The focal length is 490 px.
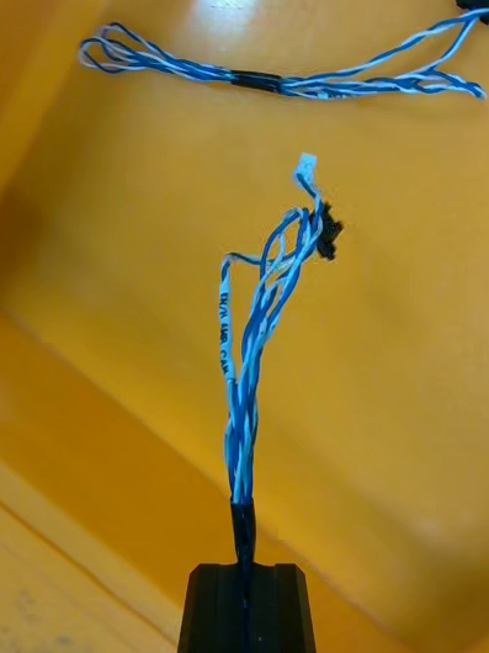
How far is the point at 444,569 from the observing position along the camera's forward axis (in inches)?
8.56

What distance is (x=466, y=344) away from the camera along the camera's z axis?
189 mm

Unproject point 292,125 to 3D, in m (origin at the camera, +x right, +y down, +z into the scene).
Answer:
(0.018, -0.074, 0.182)

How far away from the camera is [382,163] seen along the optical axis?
0.585ft

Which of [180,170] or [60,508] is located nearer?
[60,508]

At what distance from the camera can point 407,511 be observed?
0.700 feet

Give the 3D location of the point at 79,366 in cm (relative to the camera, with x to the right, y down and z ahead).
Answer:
(-7.8, 1.9, 22.9)

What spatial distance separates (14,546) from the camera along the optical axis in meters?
0.18

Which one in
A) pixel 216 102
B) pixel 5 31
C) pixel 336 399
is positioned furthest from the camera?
pixel 336 399

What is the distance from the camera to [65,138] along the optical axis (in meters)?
0.20

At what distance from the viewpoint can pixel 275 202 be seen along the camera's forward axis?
19.0 cm

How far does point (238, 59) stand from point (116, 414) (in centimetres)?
15.7

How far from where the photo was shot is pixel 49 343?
229 millimetres

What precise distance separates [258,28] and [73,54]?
0.07m

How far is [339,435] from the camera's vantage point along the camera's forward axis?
211mm

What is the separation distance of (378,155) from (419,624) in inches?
8.47

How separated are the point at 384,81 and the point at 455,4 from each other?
31 millimetres

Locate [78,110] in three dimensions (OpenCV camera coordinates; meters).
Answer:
(-0.067, -0.087, 0.197)

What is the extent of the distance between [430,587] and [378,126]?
7.99 inches

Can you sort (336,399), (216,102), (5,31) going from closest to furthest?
(5,31), (216,102), (336,399)

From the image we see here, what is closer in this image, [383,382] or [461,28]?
[461,28]

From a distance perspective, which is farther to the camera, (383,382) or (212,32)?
(383,382)

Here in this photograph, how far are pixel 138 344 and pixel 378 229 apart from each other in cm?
11.4
